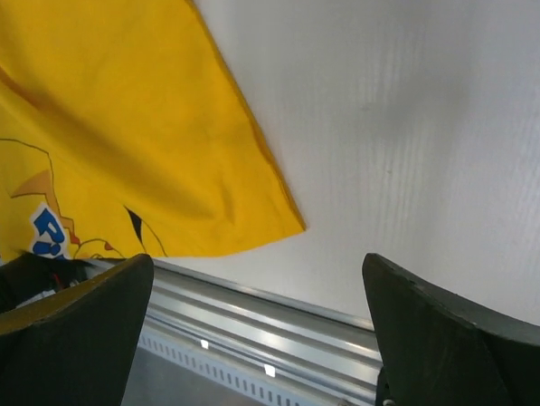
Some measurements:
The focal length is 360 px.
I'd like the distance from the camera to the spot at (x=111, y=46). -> Maybe 31.8cm.
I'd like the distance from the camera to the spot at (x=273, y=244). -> Maybe 31.5cm.
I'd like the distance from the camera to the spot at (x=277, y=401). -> Maybe 38.8cm.
